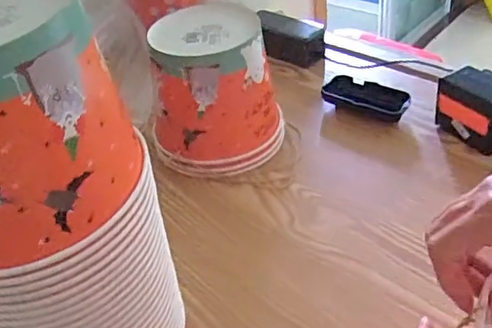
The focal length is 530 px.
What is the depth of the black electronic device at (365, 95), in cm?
70.6
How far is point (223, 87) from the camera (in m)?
0.570
